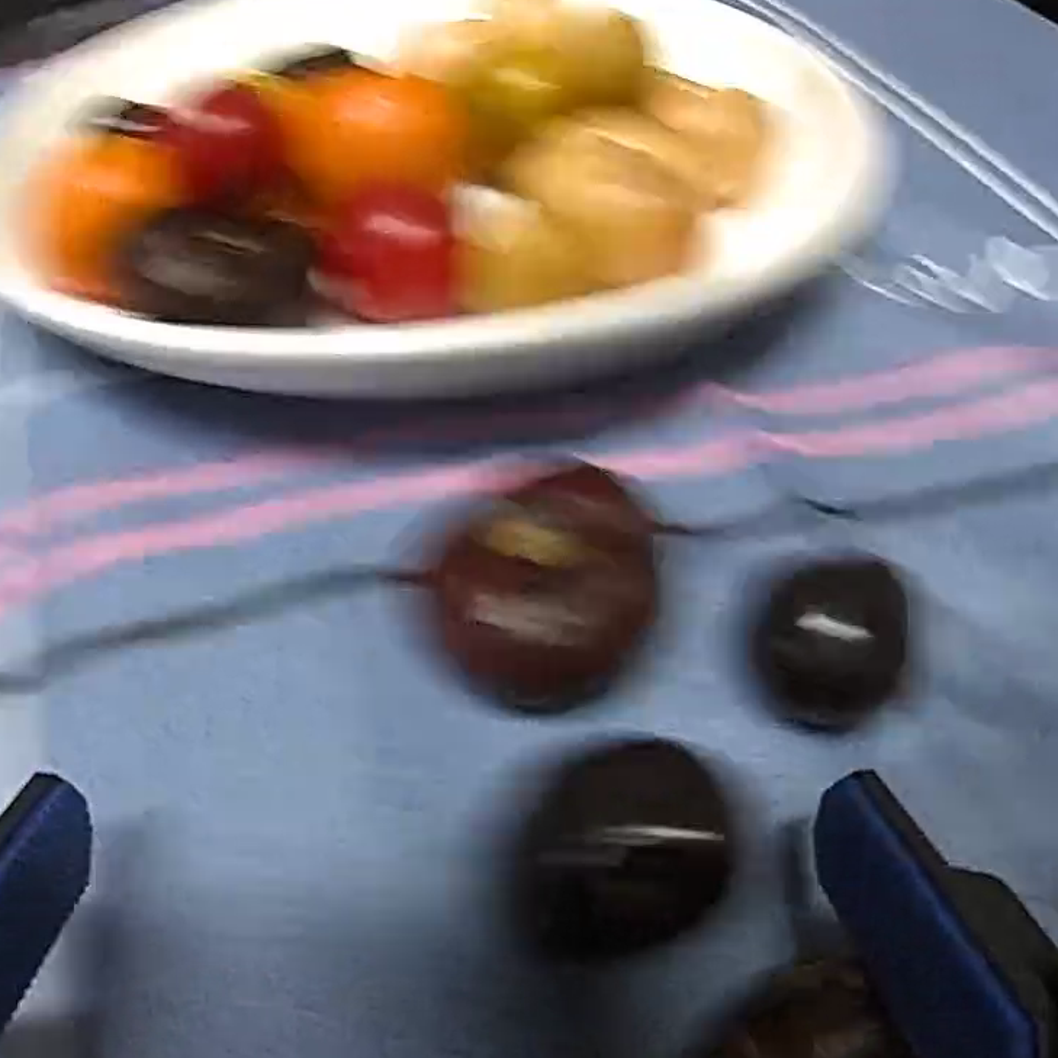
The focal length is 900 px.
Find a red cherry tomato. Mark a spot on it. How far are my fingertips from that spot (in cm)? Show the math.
Where the fingertips would meet: at (443, 756), depth: about 13.1 cm
Red cherry tomato: at (392, 235), depth: about 17.4 cm
Forward = object depth - fingertip depth = 17.4 - 13.1 = 4.3 cm
Right of the fingertips: about -1.0 cm
Down from the fingertips: about -9.3 cm
Total distance = sqrt(forward^2 + right^2 + down^2) = sqrt(4.3^2 + (-1.0)^2 + (-9.3)^2) = 10.3 cm
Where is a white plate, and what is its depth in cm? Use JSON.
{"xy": [755, 52], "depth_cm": 25.0}
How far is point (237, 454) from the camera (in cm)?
17.8
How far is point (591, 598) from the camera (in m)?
0.131
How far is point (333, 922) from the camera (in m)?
0.119
